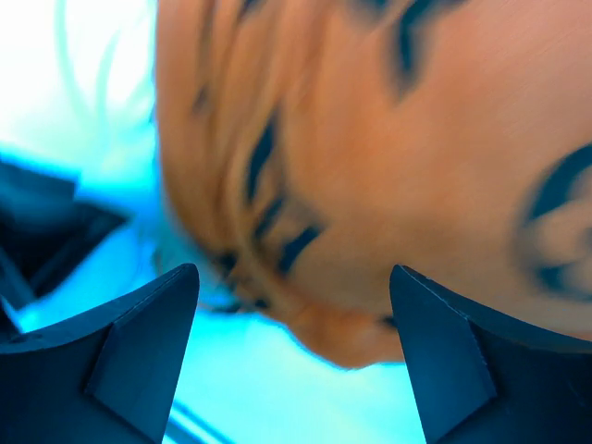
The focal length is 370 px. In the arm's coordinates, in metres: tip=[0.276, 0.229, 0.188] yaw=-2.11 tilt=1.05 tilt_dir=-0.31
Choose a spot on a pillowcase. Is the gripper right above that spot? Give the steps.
Pillowcase: pixel (388, 139)
Spot straight below the gripper: (300, 267)
Offset right in the image ~ 0.044 m
Offset up in the image ~ 0.046 m
Image right, in the arm's axes = (cos(yaw), sin(yaw)) = (cos(-2.11), sin(-2.11)) = (-0.513, -0.858)
Image up, in the arm's axes = (-sin(yaw), cos(yaw)) = (0.858, -0.513)
Move = offset right * image right + offset up * image up = 0.044 * (-0.513, -0.858) + 0.046 * (0.858, -0.513) = (0.017, -0.061) m
Goal = tip + move = (0.276, 0.229) + (0.017, -0.061) = (0.293, 0.168) m
Length of the move = sqrt(0.017**2 + (-0.061)**2) = 0.063 m
Lined up (within 0.02 m)? 0.063 >= 0.02, so no
